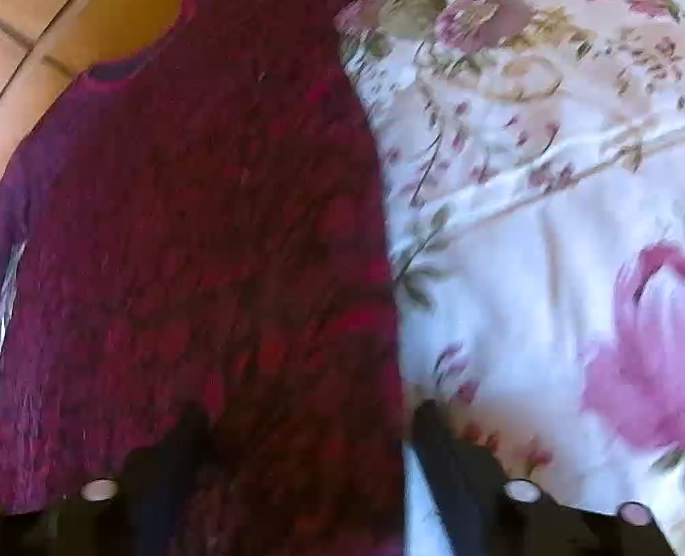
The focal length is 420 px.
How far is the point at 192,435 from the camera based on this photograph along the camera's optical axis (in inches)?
3.94

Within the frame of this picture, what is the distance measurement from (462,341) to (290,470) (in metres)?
0.067

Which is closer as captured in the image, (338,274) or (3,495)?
(338,274)

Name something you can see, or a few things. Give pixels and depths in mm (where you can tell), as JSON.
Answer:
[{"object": "sweater", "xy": [196, 232]}, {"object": "bedspread", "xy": [612, 191], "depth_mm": 125}]

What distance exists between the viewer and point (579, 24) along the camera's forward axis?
0.541 ft

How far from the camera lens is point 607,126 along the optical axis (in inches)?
5.30

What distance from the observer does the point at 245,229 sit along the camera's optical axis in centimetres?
17.7

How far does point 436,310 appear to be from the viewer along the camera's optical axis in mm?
139

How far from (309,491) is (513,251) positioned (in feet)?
0.328

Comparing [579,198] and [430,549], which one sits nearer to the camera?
[430,549]

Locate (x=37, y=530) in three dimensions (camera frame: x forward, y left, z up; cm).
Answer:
(5.5, 5.9, -4.9)

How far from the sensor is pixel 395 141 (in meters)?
0.182

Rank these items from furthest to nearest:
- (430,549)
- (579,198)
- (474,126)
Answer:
(474,126)
(579,198)
(430,549)

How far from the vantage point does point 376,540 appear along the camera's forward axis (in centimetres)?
9.5

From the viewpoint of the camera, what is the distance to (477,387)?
12.3 cm

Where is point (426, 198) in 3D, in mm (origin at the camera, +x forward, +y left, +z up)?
(160, -33, 31)

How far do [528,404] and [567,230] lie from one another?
60 millimetres

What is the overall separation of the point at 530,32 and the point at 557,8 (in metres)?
0.032
